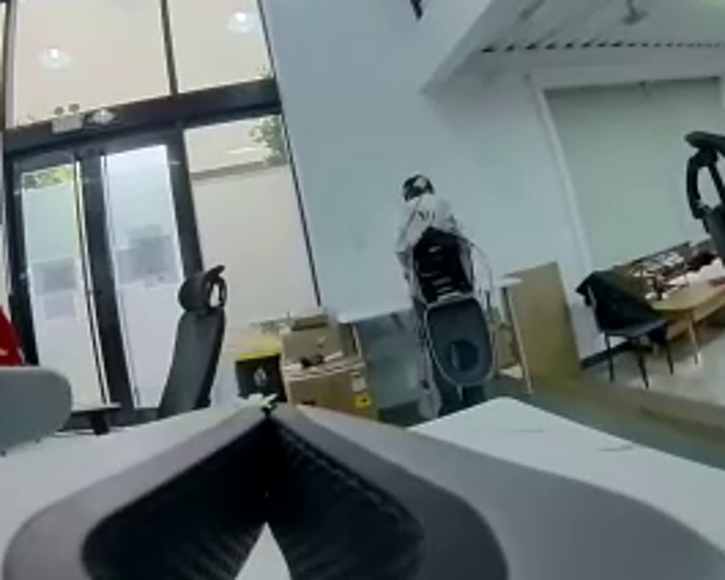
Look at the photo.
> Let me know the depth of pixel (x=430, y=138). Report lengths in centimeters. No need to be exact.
about 321 centimeters
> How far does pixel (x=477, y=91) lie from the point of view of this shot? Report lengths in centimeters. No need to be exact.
about 328 centimeters
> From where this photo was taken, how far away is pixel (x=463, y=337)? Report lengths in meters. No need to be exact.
about 2.22 meters
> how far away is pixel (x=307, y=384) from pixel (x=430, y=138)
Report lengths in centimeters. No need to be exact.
about 212 centimeters
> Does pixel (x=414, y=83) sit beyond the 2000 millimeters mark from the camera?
yes
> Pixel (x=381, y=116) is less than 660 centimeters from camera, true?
yes
